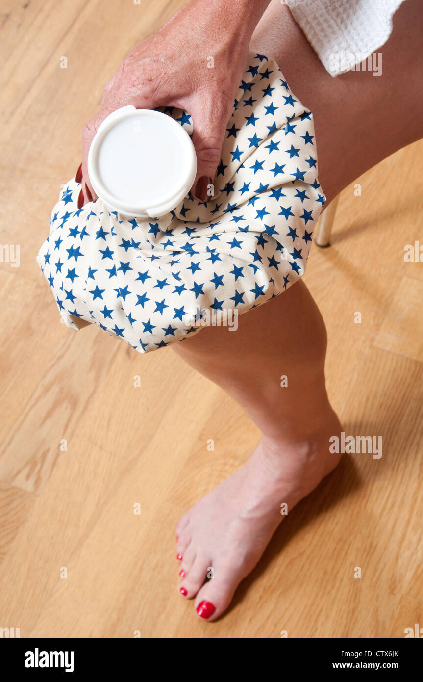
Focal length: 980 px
**Question:** how far away is the white screw cap lid at [141, 162] from the camera in this shot
1. 2883 millimetres 2. 715 millimetres 3. 1436 millimetres
**Answer:** 2.

**Question:** Depth reading at the surface at [344, 556]?
1. 687 millimetres 2. 1072 millimetres
**Answer:** 2.

**Question:** For this image, determine the depth of the surface at [228, 568].
1. 429 millimetres 2. 1043 millimetres 3. 669 millimetres 4. 1627 millimetres
**Answer:** 2.

**Question:** Give me the range from the camera to the surface at [209, 344].
1. 203 millimetres 2. 400 millimetres 3. 786 millimetres
**Answer:** 3.

**Question:** What distance is there between the surface at [344, 556] and the white screw cap lid at [141, 162]?
1. 274 millimetres 2. 1084 millimetres 3. 545 millimetres
**Answer:** 3.

